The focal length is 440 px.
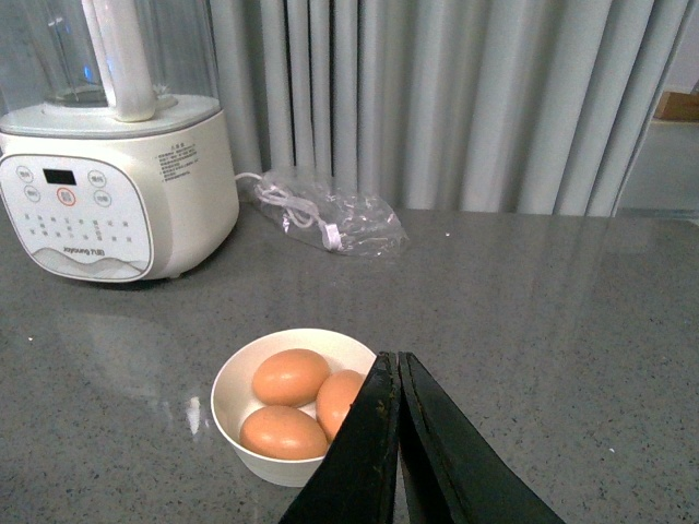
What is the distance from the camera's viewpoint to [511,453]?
30.5 cm

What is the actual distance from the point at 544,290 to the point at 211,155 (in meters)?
0.404

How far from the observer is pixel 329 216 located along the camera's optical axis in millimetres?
578

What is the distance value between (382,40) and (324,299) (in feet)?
1.166

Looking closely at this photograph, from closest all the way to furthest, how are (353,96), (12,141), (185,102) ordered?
(12,141), (185,102), (353,96)

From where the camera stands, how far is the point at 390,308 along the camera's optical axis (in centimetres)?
46.0

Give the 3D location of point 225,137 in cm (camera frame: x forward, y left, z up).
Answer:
(52.1, 15.0, 15.7)

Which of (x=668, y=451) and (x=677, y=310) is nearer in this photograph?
(x=668, y=451)

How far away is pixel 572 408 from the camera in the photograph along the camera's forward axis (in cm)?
34.0

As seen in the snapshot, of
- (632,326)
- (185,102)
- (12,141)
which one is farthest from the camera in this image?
(185,102)

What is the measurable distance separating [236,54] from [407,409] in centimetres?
62.8

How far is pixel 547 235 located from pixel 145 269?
52.6cm

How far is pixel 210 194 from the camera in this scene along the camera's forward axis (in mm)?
483

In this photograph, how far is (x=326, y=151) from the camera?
0.670 metres

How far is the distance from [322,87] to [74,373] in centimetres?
46.5

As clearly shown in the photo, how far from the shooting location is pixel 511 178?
70.4cm

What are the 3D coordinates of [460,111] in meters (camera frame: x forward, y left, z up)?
(0.646, -0.164, 0.232)

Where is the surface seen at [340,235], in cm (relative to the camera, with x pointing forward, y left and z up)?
(56.1, 1.3, 4.1)

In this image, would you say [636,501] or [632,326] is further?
[632,326]

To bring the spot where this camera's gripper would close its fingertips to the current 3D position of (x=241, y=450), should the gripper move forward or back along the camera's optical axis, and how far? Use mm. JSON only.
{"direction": "forward", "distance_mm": 155}

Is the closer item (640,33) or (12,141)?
(12,141)

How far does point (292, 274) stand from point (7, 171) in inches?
11.59

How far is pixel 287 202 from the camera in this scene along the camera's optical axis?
0.637 metres

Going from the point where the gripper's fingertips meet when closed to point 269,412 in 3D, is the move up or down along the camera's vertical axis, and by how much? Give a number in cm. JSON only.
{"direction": "down", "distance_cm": 7.3}

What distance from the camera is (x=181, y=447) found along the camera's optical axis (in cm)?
30.7

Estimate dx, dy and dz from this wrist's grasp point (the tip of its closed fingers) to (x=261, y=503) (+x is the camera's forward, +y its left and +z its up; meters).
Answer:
(0.171, 0.063, -0.126)

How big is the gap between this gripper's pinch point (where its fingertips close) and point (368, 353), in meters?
0.230
